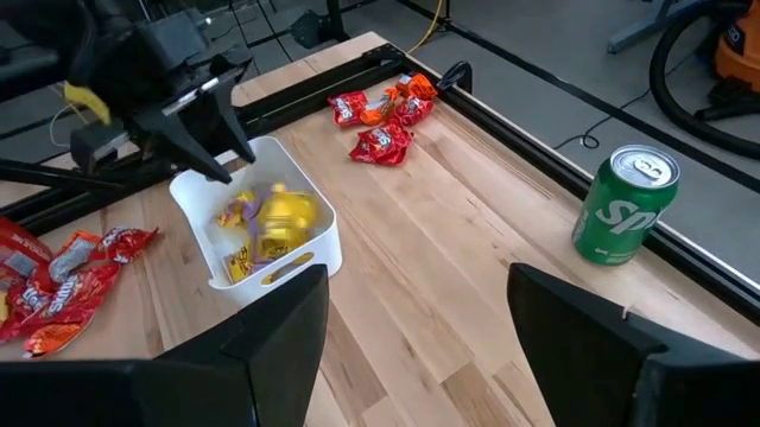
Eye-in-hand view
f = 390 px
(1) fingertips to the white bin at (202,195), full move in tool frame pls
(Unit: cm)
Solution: left 24.5, down 9.3, forward 36.6
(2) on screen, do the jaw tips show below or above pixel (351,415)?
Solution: above
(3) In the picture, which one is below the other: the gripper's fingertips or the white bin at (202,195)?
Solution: the gripper's fingertips
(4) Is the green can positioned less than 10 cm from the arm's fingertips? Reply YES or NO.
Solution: NO
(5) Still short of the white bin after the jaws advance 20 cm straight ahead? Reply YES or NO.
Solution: YES
